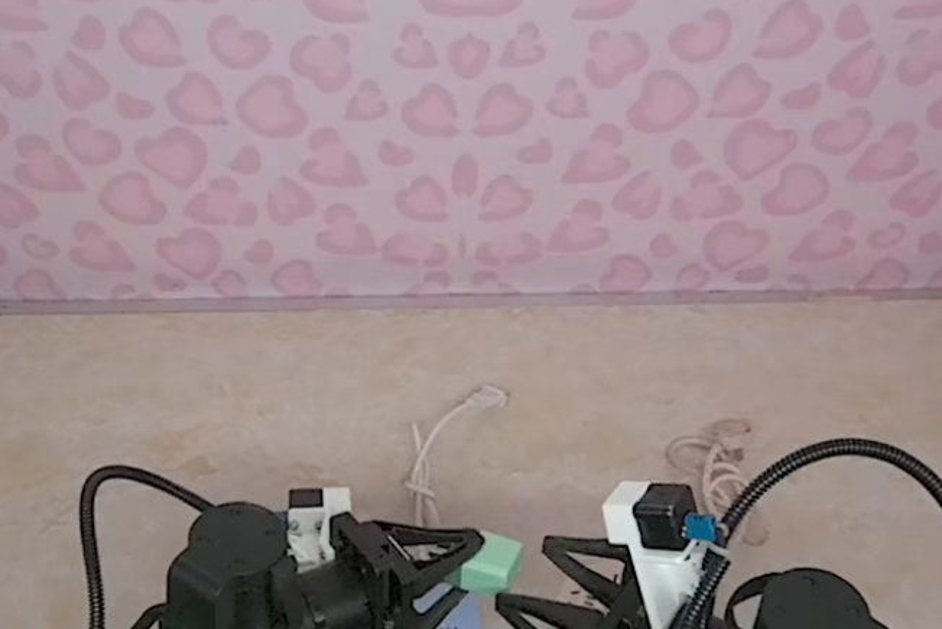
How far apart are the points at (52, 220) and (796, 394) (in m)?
0.824
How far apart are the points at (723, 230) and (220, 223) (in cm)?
55.5
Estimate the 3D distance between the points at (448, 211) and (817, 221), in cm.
40.7
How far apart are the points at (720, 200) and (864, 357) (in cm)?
23.6
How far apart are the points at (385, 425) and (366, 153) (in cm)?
28.2
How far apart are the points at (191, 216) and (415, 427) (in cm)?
34.8
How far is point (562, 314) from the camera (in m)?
1.224
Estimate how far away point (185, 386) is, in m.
1.158
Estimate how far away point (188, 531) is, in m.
0.618
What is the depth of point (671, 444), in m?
1.097
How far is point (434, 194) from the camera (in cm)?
115.9
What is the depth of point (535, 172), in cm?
113.7
